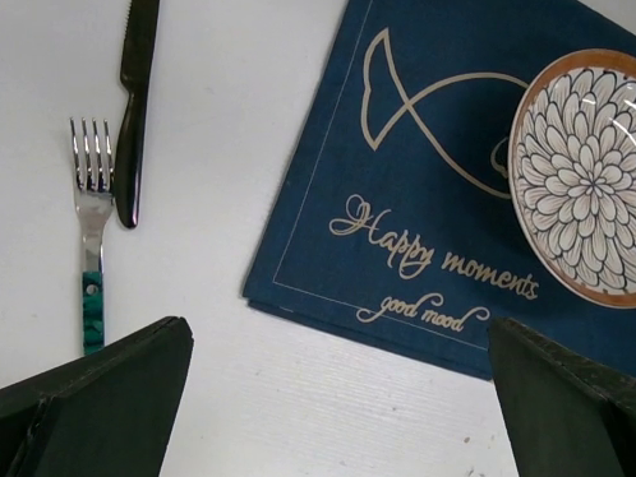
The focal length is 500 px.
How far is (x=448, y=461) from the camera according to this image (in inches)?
15.20

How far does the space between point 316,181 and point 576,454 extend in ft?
1.041

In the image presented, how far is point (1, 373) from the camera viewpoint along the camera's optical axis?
0.325 meters

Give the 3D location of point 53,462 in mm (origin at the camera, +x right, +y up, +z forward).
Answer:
(-45, -38, 85)

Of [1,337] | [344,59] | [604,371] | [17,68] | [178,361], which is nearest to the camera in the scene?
[604,371]

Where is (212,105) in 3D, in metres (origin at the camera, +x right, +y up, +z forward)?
(-0.076, 0.097, 0.379)

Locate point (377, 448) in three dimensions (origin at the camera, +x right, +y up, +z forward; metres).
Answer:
(0.046, -0.163, 0.374)

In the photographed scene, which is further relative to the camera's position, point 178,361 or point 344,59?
point 344,59

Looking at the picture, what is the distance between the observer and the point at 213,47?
1.263 feet

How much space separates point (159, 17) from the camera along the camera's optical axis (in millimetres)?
379

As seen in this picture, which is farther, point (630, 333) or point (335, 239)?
point (630, 333)

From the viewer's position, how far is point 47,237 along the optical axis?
13.45 inches

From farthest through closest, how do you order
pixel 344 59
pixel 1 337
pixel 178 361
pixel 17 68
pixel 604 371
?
pixel 344 59
pixel 17 68
pixel 1 337
pixel 178 361
pixel 604 371

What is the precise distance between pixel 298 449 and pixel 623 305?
279 millimetres

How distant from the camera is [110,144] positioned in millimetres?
357

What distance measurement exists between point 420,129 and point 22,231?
299 millimetres

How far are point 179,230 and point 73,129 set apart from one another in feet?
0.308

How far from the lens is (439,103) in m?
0.420

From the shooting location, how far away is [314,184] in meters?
0.387

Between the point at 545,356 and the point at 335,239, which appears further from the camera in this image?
the point at 335,239

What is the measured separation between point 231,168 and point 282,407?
0.179 metres

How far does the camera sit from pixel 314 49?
0.404m

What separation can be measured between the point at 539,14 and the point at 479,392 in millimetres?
348
